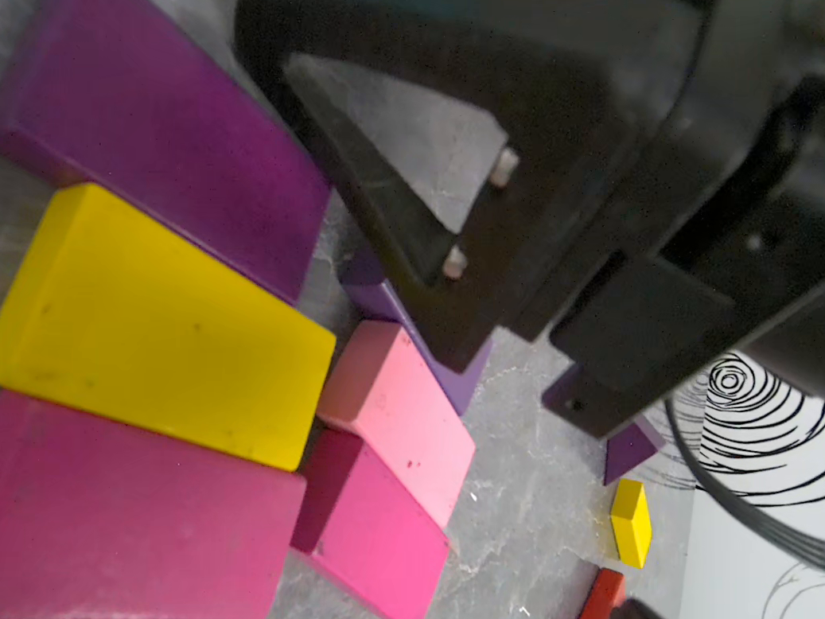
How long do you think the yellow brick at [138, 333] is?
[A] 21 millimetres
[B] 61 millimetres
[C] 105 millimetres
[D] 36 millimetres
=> [B]
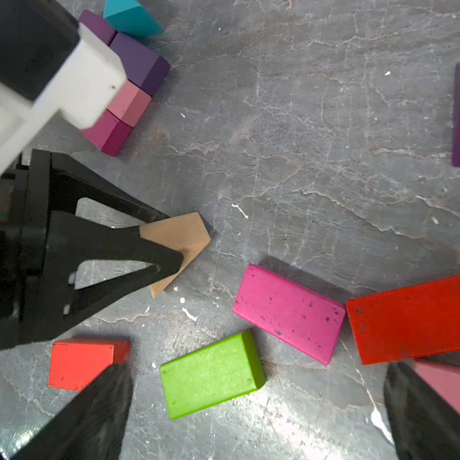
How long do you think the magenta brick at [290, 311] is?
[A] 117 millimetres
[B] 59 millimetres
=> [B]
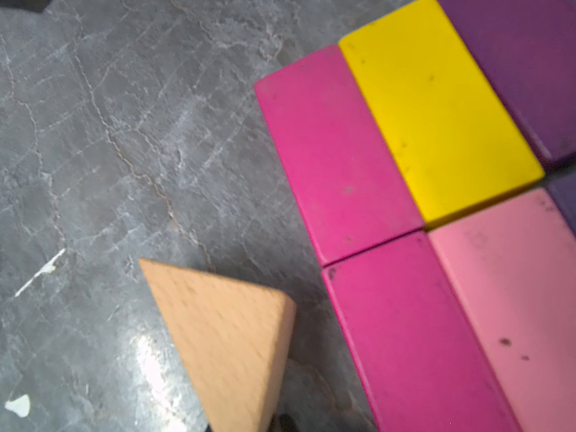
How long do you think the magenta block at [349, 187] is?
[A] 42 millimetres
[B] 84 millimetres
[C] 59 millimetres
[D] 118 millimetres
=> [C]
